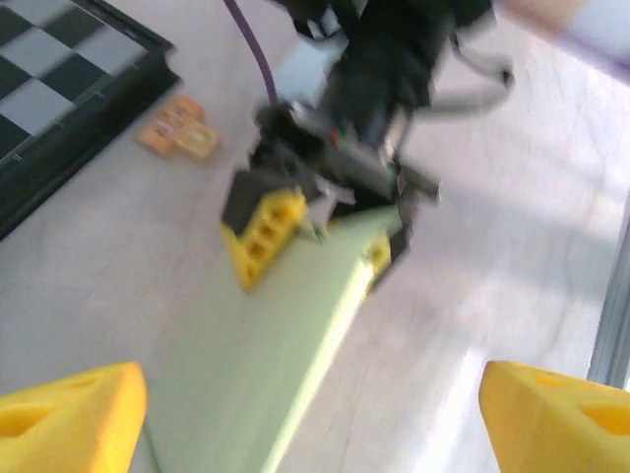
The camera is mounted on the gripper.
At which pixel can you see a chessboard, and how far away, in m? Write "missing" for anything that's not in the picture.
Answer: (49, 89), 0.308 meters
